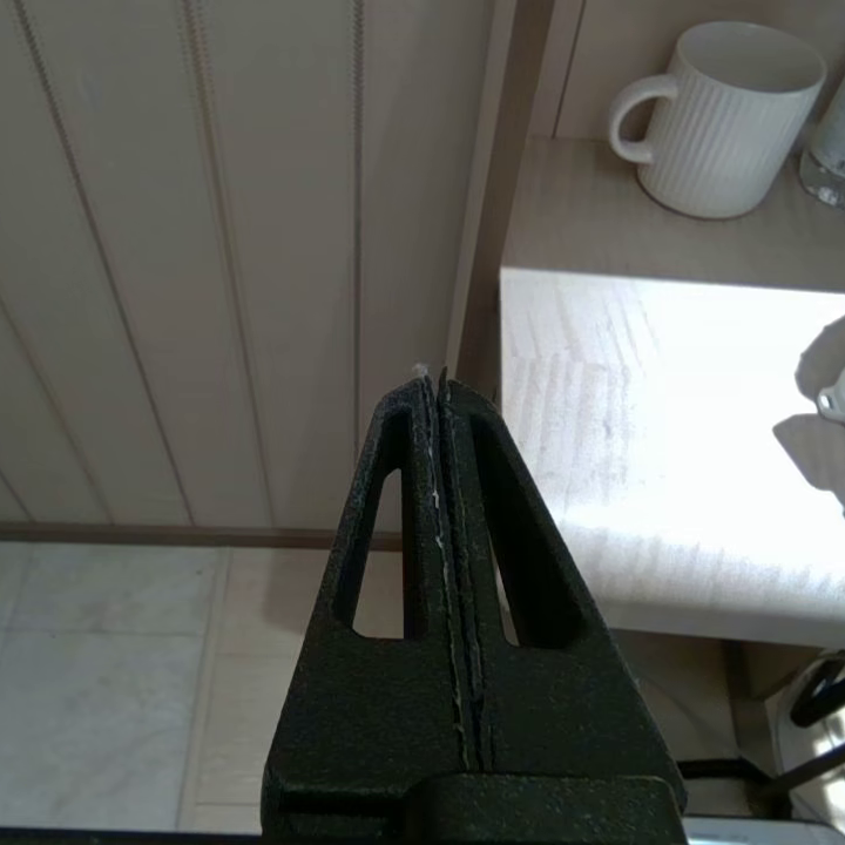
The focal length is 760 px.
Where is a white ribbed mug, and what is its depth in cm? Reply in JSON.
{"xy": [732, 92], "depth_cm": 47.7}
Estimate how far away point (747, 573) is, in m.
0.404
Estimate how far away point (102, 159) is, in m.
0.677
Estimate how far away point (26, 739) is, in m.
1.070
